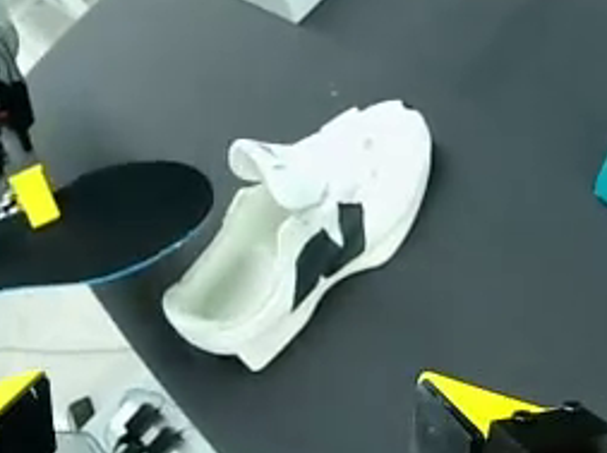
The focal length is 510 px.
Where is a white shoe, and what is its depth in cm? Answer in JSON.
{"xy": [332, 202], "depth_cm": 40.2}
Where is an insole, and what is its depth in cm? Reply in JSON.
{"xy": [133, 212], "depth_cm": 36.4}
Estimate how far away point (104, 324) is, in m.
1.489
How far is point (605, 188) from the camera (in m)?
0.362
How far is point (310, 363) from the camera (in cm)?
44.2
